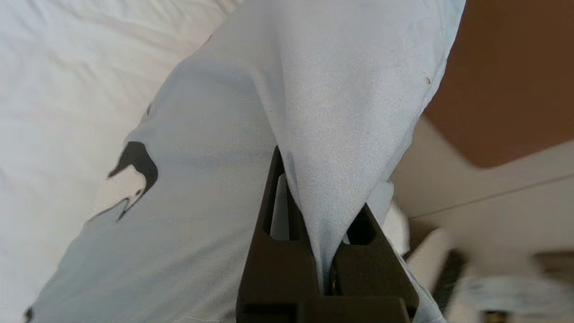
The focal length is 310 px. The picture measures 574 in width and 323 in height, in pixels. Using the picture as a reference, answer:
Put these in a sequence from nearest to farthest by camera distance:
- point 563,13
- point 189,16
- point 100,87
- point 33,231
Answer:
point 563,13
point 33,231
point 100,87
point 189,16

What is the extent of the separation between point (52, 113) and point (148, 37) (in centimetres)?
22.7

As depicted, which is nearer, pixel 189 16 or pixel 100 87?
pixel 100 87

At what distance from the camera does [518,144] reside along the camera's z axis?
46.8cm

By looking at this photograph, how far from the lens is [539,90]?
401 millimetres

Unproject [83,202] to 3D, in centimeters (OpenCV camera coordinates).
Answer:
(-31.1, 6.2, 46.7)

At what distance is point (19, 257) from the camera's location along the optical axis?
0.417 meters

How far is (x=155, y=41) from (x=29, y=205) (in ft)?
1.199

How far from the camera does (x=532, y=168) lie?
0.487 meters

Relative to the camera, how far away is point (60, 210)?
45.3 centimetres

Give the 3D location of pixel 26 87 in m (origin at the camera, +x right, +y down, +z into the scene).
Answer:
(-0.429, -0.121, 0.503)

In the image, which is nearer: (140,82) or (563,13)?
(563,13)

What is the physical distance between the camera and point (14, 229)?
0.428m

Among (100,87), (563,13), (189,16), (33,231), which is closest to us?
(563,13)

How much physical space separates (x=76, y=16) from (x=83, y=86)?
154mm

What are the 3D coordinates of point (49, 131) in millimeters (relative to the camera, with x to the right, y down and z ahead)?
(-380, -48, 489)

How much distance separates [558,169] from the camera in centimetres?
45.9

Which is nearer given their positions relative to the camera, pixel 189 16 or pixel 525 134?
pixel 525 134

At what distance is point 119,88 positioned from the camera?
0.553 meters

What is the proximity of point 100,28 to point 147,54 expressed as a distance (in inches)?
3.86

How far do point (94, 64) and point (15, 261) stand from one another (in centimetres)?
34.1

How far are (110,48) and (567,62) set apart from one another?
0.701 metres

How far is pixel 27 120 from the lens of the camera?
0.485 m
